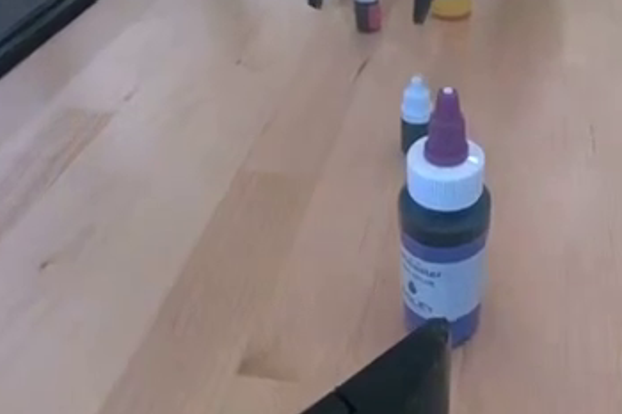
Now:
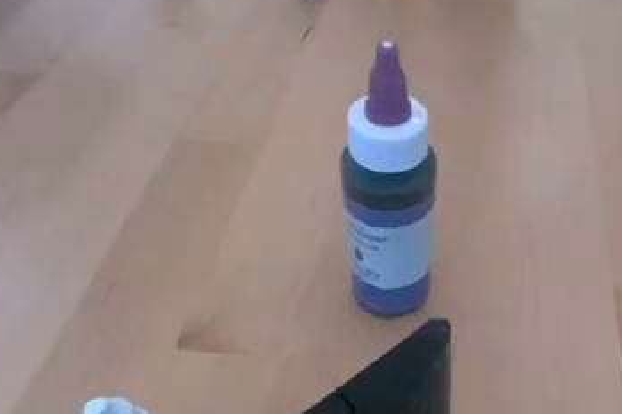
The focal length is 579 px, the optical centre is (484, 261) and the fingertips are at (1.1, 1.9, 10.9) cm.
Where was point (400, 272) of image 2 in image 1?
[452, 306]
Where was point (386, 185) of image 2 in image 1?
[442, 223]
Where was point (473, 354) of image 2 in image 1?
[517, 378]
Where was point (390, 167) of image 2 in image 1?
[446, 206]
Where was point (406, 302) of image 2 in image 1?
[456, 335]
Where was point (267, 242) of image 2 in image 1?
[323, 273]
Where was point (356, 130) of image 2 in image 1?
[415, 171]
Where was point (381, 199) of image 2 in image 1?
[437, 237]
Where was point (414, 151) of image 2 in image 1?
[470, 191]
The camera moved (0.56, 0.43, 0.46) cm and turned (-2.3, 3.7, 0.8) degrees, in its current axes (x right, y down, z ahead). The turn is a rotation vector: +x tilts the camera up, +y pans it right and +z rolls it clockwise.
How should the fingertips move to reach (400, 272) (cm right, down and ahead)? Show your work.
Match in image 1: (452, 306)
Lens distortion: small
Without the rotation = (452, 306) rotated by (2.3, -3.7, -0.8) degrees = (415, 284)
Shift in x = 415 - 400 = 15 px
Pixels from centre = 415 - 484 = -69 px
Depth = (focal length · move right - pixels from centre · move ahead) / shift = (579 · 0.56 - (-69) · 0.46) / 15 = (324.24 - (-31.74)) / 15 = 355.98 / 15 = 23.7 cm
Right of the camera = (x - centre x) · depth / focal length = (400 - 484) · 23.7 / 579 = -3.4 cm
Down from the camera = (y - centre y) · depth / focal length = (272 - 261) · 23.7 / 579 = 0.5 cm
From the fingertips = (right, down, depth) - fingertips = (-3.4, 0.5, 23.7) - (1.1, 1.9, 10.9) = (-4.5, -1.4, 12.8) cm
Between the fingers? no
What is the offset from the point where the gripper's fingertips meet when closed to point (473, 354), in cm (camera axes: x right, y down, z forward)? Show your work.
Match in image 1: (517, 378)
Lens distortion: small
Without the rotation = (517, 378) rotated by (2.3, -3.7, -0.8) degrees = (481, 354)
Shift in x = 481 - 473 = 8 px, too small to triangulate
Depth ≈ 23.9 cm
Right of the camera = (x - centre x) · depth / focal length = (473 - 484) · 23.9 / 579 = -0.5 cm
Down from the camera = (y - centre y) · depth / focal length = (354 - 261) · 23.9 / 579 = 3.8 cm
From the fingertips = (right, down, depth) - fingertips = (-0.5, 3.8, 23.9) - (1.1, 1.9, 10.9) = (-1.6, 1.9, 13.0) cm
Between the fingers? no
